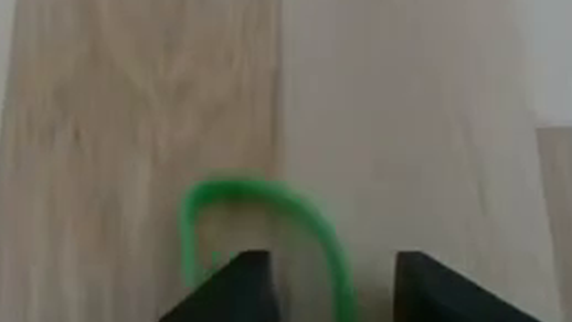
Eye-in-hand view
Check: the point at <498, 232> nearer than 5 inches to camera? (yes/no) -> Yes.
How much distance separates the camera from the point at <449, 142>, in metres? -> Its depth is about 0.096 metres.
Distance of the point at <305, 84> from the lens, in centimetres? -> About 9.6 centimetres.
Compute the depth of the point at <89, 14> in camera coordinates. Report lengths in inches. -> It's roughly 3.8 inches from the lens.
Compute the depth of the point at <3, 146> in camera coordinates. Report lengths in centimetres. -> 9.1 centimetres, roughly.
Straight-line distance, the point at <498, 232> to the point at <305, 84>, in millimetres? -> About 32 millimetres.
